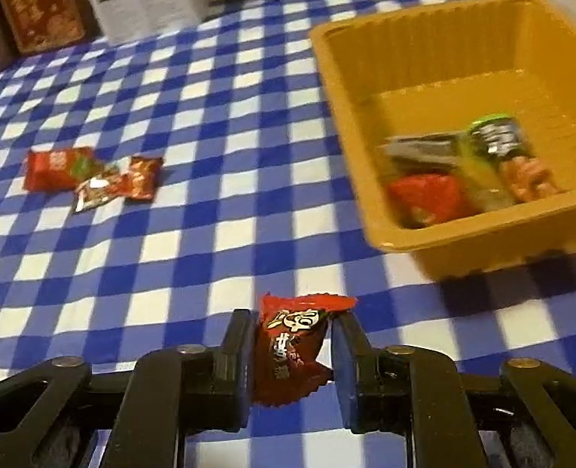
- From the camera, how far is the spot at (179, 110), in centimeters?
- 53.6 centimeters
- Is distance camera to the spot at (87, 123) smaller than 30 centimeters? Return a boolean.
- false
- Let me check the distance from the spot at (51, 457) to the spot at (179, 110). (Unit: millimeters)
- 496 millimeters
